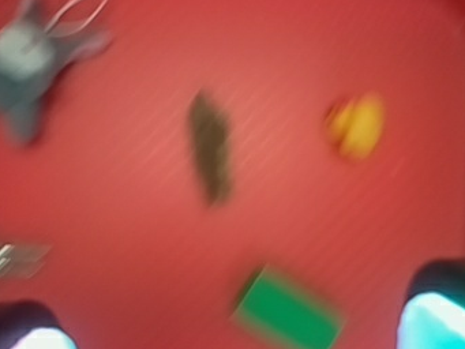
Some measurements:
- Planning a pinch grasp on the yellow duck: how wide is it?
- 3.3cm
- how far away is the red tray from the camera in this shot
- 27.9cm
